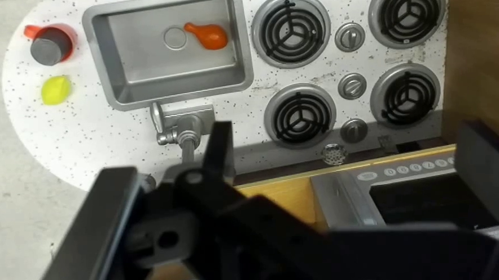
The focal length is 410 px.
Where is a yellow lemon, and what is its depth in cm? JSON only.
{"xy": [56, 89], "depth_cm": 69.3}
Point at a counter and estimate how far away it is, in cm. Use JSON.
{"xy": [91, 127], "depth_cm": 73.5}
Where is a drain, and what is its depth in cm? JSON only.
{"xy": [175, 36], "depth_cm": 74.4}
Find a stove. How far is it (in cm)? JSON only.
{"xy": [350, 60], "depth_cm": 70.6}
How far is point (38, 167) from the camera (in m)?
1.353
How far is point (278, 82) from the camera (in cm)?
70.3
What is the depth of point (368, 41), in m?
0.696
